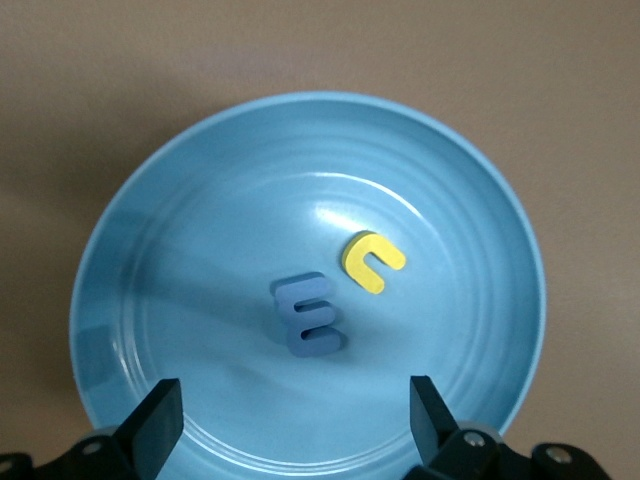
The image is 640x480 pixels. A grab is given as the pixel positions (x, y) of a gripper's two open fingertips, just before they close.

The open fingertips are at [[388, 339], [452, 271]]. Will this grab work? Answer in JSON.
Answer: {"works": false, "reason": "misses"}

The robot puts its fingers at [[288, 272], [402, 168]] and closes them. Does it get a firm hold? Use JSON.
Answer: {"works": false, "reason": "misses"}

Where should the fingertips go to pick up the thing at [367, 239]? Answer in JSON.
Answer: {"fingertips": [[331, 224], [404, 290]]}

